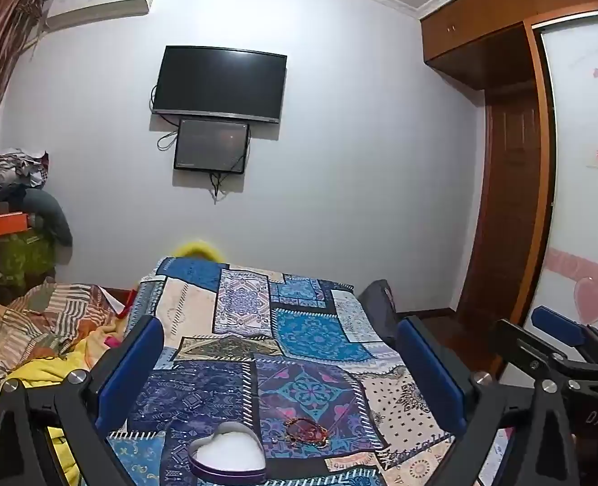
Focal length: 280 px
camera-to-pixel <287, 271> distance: 1.76 m
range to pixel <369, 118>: 1.66 m
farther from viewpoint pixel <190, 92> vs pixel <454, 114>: Pixel <454, 114>
